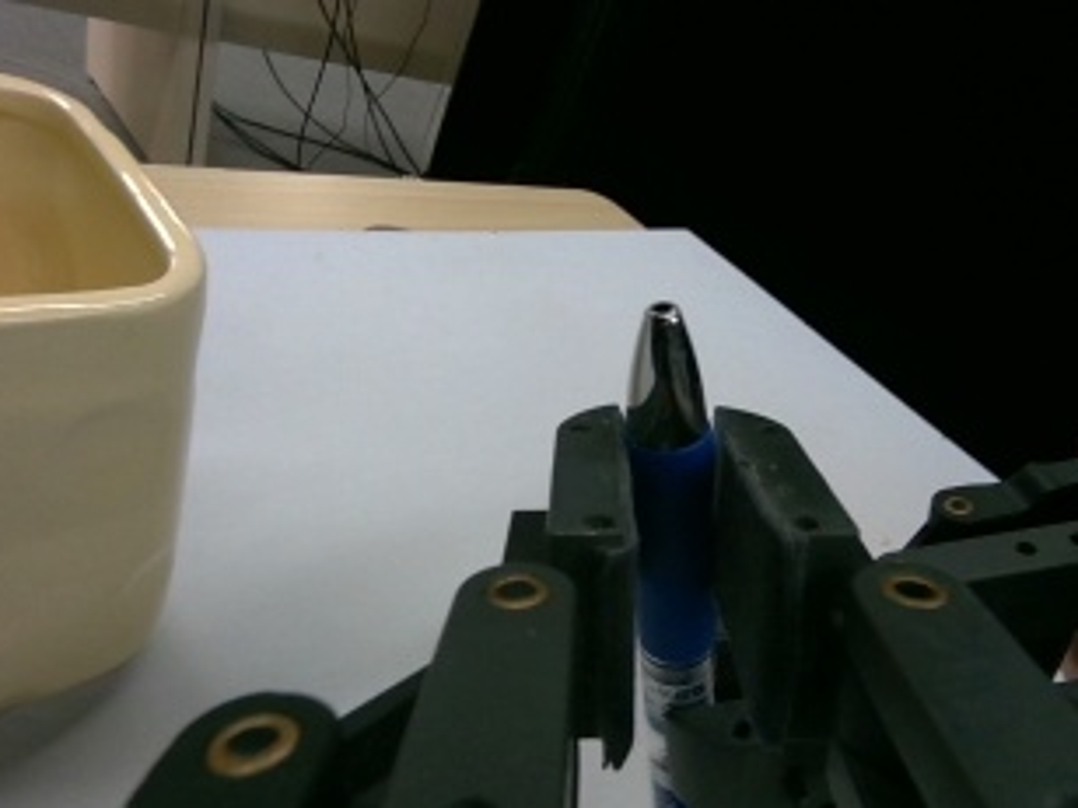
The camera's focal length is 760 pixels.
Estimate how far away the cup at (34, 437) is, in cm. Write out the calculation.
True span ~ 12.8 cm
Edges: (34, 697), (35, 85)
Span in pixels = sqrt((35 - 34)**2 + (697 - 85)**2) = 612 px
Distance = focal length * true span / span in pixels = 760 * 12.8 / 612 = 15.9 cm
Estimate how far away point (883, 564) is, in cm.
7.4
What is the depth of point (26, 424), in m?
0.118
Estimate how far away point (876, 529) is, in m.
0.380
